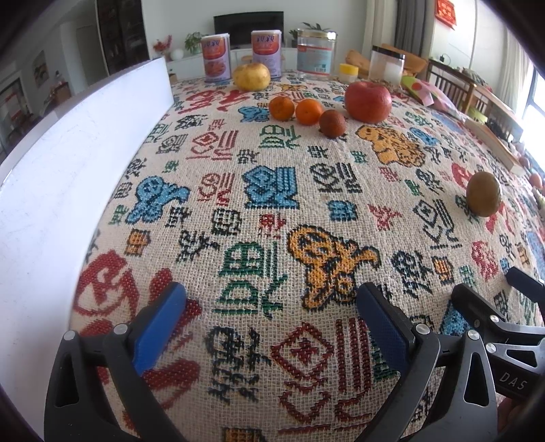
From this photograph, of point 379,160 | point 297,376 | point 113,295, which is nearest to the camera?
point 297,376

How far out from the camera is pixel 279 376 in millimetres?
83

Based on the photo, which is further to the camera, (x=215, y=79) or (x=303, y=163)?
(x=215, y=79)

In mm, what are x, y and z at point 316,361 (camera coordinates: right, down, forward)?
(23, 68, 87)

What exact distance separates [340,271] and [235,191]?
9.6 centimetres

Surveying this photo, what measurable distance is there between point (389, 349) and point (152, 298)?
12.8cm

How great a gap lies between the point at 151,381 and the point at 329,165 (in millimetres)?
207

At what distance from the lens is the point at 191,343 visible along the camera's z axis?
9.3 centimetres

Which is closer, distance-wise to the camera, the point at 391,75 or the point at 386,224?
the point at 386,224

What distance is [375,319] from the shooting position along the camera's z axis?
0.271ft

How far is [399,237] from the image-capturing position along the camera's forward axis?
0.426 ft

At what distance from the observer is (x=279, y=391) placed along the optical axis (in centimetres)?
7.8

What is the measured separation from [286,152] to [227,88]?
26.0cm

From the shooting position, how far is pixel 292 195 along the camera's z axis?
15.6 centimetres

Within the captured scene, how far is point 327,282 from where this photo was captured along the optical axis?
4.48 inches

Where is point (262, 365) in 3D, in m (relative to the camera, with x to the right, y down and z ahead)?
(-0.004, 0.069, 0.087)

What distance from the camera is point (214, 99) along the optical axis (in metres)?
0.298

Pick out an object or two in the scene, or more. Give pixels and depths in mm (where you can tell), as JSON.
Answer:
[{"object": "gold lid", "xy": [316, 35]}, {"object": "small yellow-lidded pot", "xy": [349, 72], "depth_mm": 358}, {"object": "large red apple", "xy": [368, 101], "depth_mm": 207}, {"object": "black lid", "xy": [389, 51]}, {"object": "yellow fruit", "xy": [251, 77], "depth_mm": 286}, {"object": "white board", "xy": [68, 153]}]
